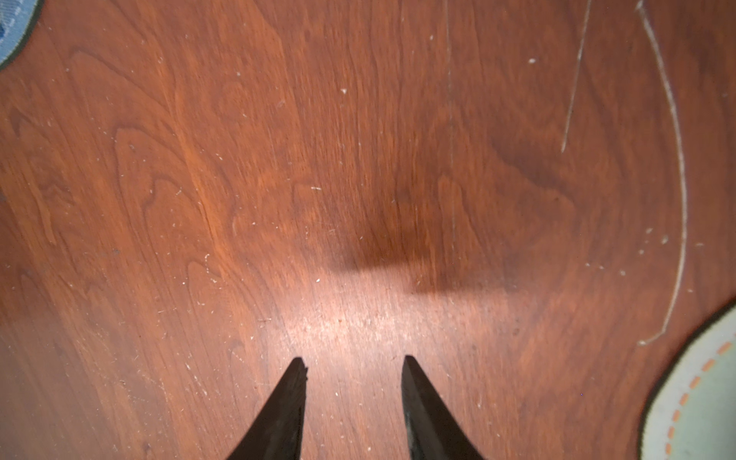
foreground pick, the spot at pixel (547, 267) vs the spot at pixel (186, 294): The spot at pixel (547, 267).
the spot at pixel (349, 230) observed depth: 5 in.
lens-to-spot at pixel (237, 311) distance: 6 in.
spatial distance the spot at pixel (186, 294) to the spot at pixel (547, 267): 7 in.
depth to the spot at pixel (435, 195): 4 in.
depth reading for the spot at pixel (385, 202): 4 in.
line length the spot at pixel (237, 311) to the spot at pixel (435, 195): 5 in.
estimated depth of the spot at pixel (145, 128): 5 in.
